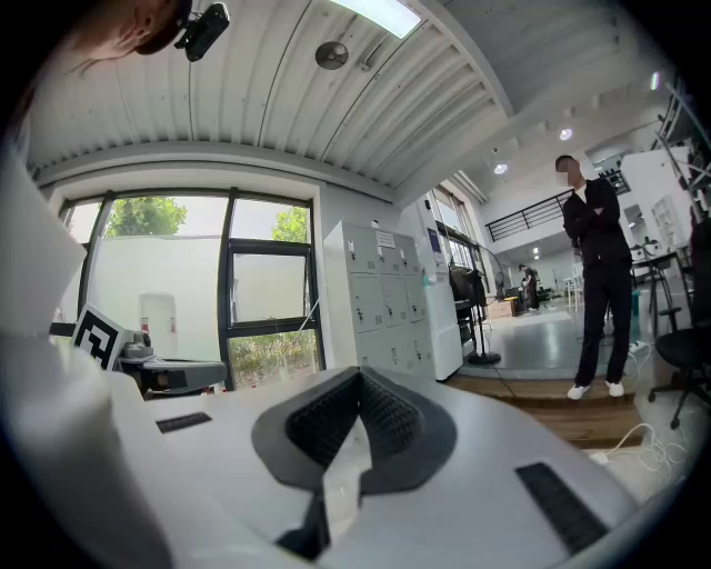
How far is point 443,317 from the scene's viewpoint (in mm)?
1689

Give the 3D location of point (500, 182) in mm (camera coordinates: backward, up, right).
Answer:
(-4349, 3629, 4960)

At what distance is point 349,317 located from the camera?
1192 mm

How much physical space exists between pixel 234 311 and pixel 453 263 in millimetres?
4081

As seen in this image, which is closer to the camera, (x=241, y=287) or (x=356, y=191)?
(x=241, y=287)

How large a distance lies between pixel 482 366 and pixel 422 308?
102.2 cm

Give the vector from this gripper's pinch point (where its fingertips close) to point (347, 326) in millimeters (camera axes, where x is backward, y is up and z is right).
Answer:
(-1113, -250, -89)

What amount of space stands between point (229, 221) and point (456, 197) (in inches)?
257.21

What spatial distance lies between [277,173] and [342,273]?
134.9 centimetres

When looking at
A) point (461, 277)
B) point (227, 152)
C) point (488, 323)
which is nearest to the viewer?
point (227, 152)

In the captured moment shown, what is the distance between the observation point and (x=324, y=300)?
1.612 m

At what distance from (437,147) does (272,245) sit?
2254 mm

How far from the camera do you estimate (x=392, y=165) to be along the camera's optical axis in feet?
6.234

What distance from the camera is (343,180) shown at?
1847 millimetres

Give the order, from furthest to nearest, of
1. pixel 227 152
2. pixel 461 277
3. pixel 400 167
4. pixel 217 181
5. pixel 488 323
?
1. pixel 488 323
2. pixel 461 277
3. pixel 400 167
4. pixel 217 181
5. pixel 227 152

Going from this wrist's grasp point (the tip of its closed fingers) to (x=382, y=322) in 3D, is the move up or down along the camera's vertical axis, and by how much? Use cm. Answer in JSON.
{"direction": "down", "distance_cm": 24.3}

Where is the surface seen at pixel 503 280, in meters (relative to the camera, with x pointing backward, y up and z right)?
(-4.263, 0.144, 4.434)

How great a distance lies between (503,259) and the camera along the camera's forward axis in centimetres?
485.9

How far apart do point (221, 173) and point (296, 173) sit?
79.0 centimetres

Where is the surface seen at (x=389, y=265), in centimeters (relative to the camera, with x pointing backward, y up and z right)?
(-147.3, 18.0, 26.0)

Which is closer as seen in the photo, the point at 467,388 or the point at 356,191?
the point at 467,388

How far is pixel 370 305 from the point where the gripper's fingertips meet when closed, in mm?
1171

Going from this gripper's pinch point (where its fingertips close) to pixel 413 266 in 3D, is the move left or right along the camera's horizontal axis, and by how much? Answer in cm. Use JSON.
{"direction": "right", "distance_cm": 55.4}

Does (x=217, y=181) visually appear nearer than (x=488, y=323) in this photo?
Yes

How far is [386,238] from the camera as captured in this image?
60.16 inches

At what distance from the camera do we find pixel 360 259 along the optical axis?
4.305 ft

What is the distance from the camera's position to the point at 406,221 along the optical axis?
2511 millimetres
